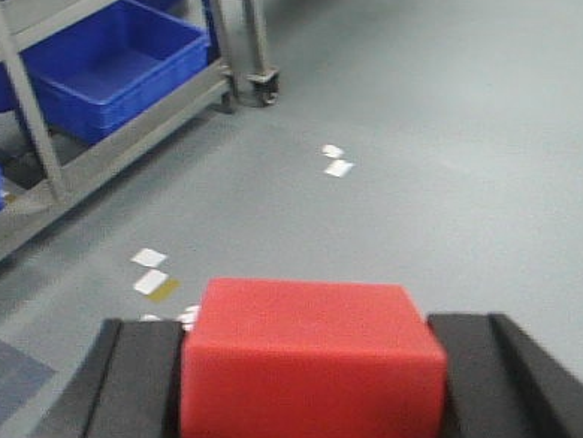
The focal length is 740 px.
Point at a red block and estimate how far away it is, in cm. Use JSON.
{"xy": [311, 381], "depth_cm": 9.4}
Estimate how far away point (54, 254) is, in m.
1.691
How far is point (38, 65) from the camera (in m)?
1.855
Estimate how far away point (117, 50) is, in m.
2.087
